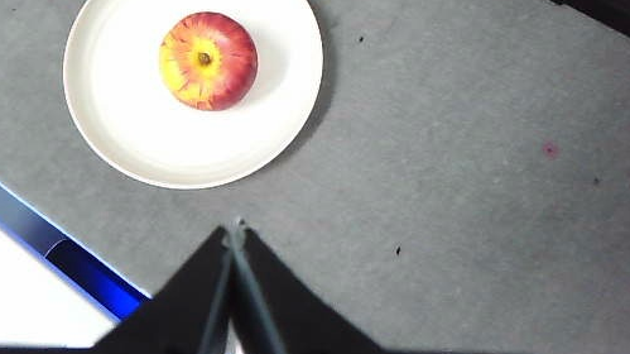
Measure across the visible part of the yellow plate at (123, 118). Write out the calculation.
Actual span ≈ 19.7 cm
Edge pixels: (65, 65), (321, 65)
Apparent span = 321 - 65 = 256 px
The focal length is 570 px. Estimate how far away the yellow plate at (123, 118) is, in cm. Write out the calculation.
Distance = focal length × actual span / apparent span = 570 × 19.7 / 256 = 43.9 cm
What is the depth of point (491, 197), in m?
0.411
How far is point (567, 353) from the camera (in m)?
0.380
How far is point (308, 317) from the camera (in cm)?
8.8
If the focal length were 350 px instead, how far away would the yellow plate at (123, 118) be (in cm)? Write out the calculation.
Distance = focal length × actual span / apparent span = 350 × 19.7 / 256 = 26.9 cm
